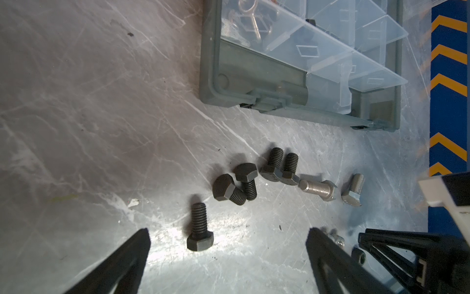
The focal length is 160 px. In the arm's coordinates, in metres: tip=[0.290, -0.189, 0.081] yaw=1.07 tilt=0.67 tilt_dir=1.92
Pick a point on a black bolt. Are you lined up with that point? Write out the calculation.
Black bolt: pixel (199, 241)
Going straight down, the gripper lands at: (196, 206)
Error right in the image ≈ 0.000 m
Error up in the image ≈ -0.024 m
Image right, in the arm's axes = (cos(yaw), sin(yaw)) = (cos(1.07), sin(1.07)) = (0.480, 0.877)
Image up, in the arm's axes = (-sin(yaw), cos(yaw)) = (-0.877, 0.480)
Move = error right × image right + error up × image up = 0.000 × (0.480, 0.877) + (-0.024) × (-0.877, 0.480) = (0.021, -0.012) m
New position = tip + move = (0.290, -0.189) + (0.021, -0.012) = (0.311, -0.201) m
Distance to move = √(0.021² + (-0.012)²) = 0.024 m
Lined up (within 0.02 m)? 0.024 ≥ 0.02, so no
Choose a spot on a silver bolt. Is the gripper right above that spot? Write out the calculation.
Silver bolt: pixel (351, 195)
Going straight down, the gripper lands at: (196, 206)
Error right in the image ≈ 0.237 m
Error up in the image ≈ -0.019 m (as if seen from straight overhead; perspective puts the point's pixel above the landing spot)
Image right, in the arm's axes = (cos(yaw), sin(yaw)) = (cos(1.07), sin(1.07)) = (0.480, 0.877)
Image up, in the arm's axes = (-sin(yaw), cos(yaw)) = (-0.877, 0.480)
Move = error right × image right + error up × image up = 0.237 × (0.480, 0.877) + (-0.019) × (-0.877, 0.480) = (0.130, 0.199) m
New position = tip + move = (0.290, -0.189) + (0.130, 0.199) = (0.420, 0.010) m
Distance to move = √(0.130² + 0.199²) = 0.238 m
Lined up (within 0.02 m)? 0.238 ≥ 0.02, so no
